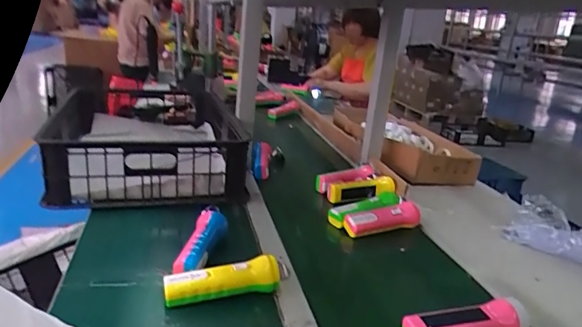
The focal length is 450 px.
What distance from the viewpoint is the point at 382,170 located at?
1.16 m

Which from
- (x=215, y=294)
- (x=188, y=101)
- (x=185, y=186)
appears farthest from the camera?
(x=188, y=101)

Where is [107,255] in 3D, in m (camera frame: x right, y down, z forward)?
(-0.300, 0.151, 0.741)

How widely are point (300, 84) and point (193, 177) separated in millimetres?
1811

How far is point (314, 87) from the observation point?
2521mm

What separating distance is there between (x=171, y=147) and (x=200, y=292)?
0.35 m

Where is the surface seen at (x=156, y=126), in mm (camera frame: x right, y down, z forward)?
(-440, -123, 1478)

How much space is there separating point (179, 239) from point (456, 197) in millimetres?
730

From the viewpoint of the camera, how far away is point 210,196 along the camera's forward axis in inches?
36.82

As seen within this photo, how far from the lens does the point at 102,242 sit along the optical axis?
774 mm

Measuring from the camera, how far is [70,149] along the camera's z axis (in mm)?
827

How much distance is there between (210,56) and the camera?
1487 millimetres

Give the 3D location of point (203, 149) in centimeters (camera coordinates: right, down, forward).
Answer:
(-17.5, -2.9, 90.1)

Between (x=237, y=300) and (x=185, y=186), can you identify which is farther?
(x=185, y=186)

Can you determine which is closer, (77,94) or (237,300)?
(237,300)

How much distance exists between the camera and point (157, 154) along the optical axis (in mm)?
873

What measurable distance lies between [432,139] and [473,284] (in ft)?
2.35

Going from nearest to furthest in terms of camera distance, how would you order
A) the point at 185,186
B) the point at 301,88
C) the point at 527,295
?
the point at 527,295
the point at 185,186
the point at 301,88

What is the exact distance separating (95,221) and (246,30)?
538mm

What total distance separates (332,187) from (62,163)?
0.55 m

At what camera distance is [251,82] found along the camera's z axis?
3.528 feet

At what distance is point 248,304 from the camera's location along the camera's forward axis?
622 mm
